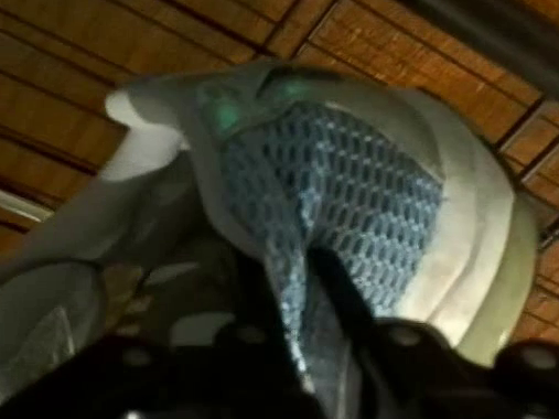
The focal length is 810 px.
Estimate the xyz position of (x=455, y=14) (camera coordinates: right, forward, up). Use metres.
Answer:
(0.049, 0.246, 0.056)

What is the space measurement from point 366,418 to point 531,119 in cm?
59.4

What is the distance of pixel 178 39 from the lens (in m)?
0.57

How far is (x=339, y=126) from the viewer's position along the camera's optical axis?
18.1 centimetres

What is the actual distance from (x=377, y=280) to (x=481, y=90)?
508mm

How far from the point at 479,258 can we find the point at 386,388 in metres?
0.08

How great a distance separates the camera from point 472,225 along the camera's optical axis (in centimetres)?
19.5

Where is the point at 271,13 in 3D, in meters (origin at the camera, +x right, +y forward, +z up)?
(-0.007, 0.575, 0.137)

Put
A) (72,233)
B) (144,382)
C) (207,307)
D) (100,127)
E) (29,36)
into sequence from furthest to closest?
(100,127), (29,36), (72,233), (207,307), (144,382)

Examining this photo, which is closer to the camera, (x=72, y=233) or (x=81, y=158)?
(x=72, y=233)

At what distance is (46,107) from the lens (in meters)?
0.57

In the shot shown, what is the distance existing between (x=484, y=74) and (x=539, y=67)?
40.5 cm

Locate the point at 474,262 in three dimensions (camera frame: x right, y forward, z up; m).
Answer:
(0.043, 0.196, -0.012)

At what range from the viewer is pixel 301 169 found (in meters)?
0.18

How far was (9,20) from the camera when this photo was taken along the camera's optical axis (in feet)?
1.72

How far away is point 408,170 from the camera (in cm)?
18.8

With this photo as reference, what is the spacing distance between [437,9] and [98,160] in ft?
1.34

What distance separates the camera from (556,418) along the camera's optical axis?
122mm

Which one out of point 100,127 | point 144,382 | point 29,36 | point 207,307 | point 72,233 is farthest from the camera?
point 100,127

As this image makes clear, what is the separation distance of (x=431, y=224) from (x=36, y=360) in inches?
3.65

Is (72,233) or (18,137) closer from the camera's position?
(72,233)

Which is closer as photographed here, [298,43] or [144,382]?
[144,382]

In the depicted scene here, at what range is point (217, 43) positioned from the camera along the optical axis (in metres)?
0.58
